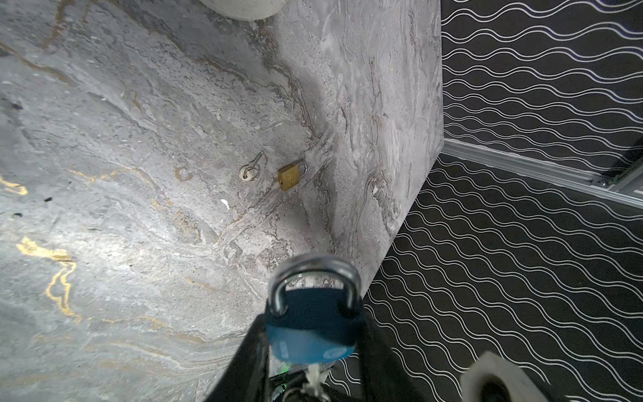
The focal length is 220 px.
| brass padlock position in the image | 289,177 |
| blue padlock visible | yes |
